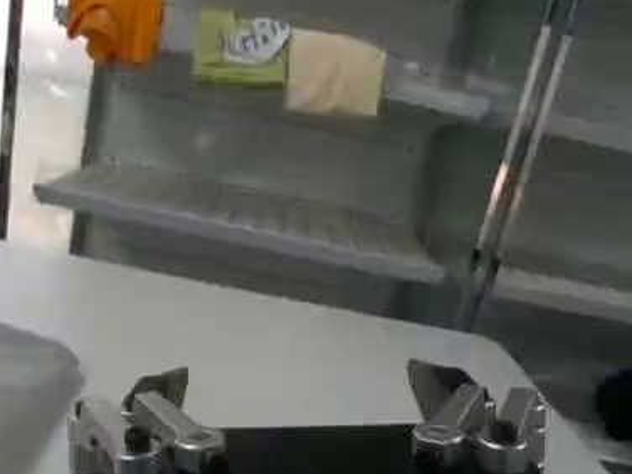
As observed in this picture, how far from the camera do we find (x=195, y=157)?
60.30 inches

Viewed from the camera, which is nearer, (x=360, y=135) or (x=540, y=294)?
(x=540, y=294)

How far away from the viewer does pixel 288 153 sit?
153.8 cm

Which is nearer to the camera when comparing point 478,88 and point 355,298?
point 478,88

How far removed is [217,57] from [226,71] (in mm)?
31

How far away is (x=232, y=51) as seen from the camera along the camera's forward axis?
1113 millimetres

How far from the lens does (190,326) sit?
54.0 centimetres

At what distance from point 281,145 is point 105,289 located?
101.1cm

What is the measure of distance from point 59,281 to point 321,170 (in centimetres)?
104.8

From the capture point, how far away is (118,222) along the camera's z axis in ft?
5.04

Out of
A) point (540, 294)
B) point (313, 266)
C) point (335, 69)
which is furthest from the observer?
point (313, 266)

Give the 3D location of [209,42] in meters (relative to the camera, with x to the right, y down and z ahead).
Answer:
(-0.213, -0.383, 1.109)

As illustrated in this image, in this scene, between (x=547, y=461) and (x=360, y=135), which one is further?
(x=360, y=135)

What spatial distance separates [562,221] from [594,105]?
0.34 metres

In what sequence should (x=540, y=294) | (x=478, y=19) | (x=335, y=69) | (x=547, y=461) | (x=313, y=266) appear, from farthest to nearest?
1. (x=313, y=266)
2. (x=478, y=19)
3. (x=540, y=294)
4. (x=335, y=69)
5. (x=547, y=461)

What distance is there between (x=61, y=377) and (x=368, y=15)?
1326 millimetres

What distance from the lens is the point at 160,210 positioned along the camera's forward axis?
1.18 metres

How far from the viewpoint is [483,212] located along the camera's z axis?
1.12 metres

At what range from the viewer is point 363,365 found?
549 mm

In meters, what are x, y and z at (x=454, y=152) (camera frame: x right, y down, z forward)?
(0.342, -0.210, 1.413)

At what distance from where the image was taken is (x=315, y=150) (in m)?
1.54

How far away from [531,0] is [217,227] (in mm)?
765

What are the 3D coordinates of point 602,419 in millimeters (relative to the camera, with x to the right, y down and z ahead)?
(742, 474, 1454)
